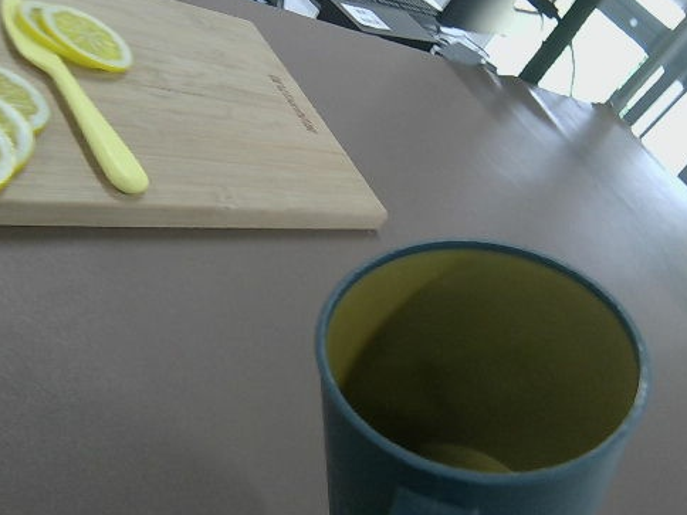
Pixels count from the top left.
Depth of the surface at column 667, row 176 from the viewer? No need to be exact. Approx. 120 centimeters
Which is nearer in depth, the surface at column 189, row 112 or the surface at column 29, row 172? The surface at column 29, row 172
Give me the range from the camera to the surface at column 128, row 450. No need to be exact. Approx. 27 centimeters
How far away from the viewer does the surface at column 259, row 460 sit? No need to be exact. Approx. 30 centimeters
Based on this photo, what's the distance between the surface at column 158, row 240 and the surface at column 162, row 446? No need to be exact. Approx. 12 centimeters
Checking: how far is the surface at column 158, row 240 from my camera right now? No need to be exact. Approx. 36 centimeters
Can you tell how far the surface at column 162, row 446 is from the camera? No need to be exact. Approx. 28 centimeters
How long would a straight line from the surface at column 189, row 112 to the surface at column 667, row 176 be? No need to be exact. Approx. 103 centimeters
